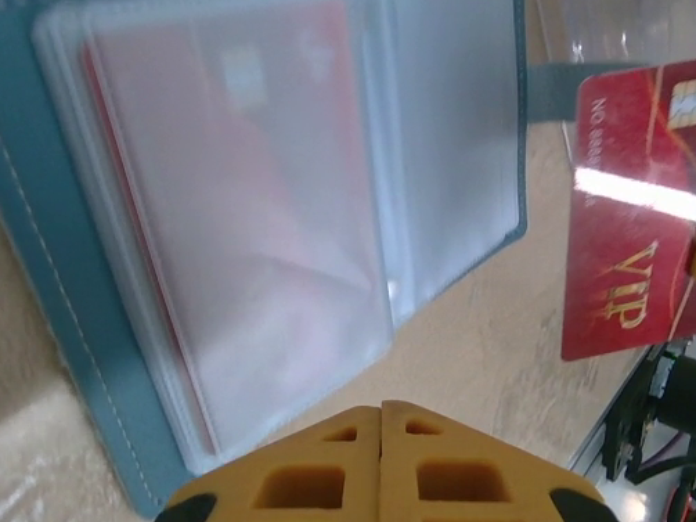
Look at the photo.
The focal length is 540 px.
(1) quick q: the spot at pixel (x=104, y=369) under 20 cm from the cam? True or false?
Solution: True
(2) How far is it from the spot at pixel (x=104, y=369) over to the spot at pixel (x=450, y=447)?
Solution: 6.4 cm
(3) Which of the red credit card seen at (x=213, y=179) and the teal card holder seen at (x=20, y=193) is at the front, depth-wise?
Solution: The teal card holder
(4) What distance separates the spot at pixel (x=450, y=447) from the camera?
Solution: 7.5 cm
